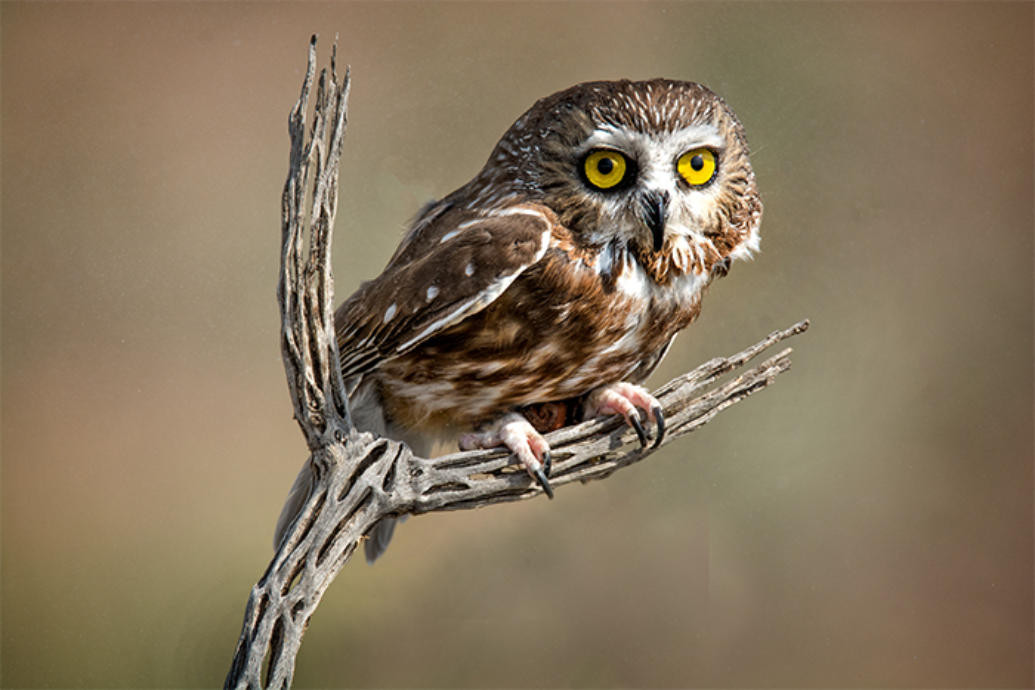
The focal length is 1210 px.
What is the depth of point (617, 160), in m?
0.328
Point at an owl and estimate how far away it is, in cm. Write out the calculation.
Location: (550, 278)
Opposite edges: (275, 535), (732, 114)
Size in the image = sqrt((732 - 275)**2 + (535 - 114)**2) = 621 px
Real size ~ 17.5 cm
Distance from the camera = focal length * real size / size in the image = 1210 * 17.5 / 621 = 34.1 cm
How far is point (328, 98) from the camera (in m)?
0.306
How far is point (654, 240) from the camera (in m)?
0.330
